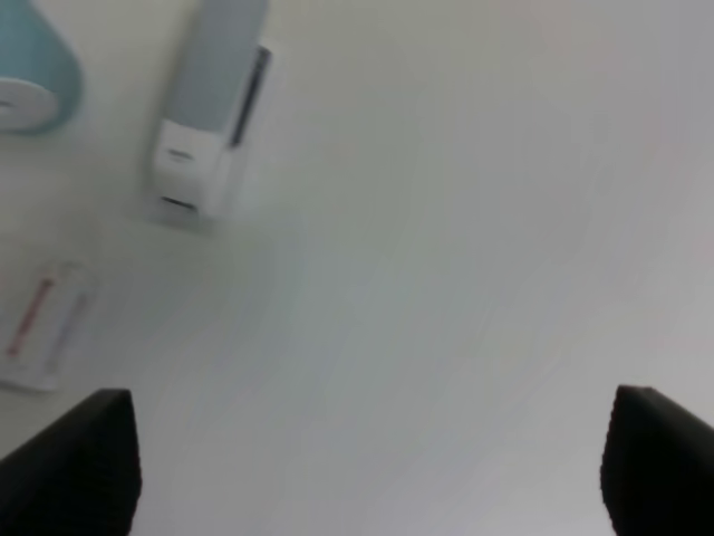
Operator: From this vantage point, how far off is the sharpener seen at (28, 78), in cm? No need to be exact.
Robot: Roughly 37 cm.
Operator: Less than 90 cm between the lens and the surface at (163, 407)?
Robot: Yep
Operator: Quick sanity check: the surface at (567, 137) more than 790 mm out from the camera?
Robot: Nope
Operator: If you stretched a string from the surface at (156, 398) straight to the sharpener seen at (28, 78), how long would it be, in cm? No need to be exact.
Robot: Looks like 20 cm.
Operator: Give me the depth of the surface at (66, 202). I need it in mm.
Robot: The surface at (66, 202) sits about 442 mm away.
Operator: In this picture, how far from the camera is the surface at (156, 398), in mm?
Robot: I'd estimate 414 mm.
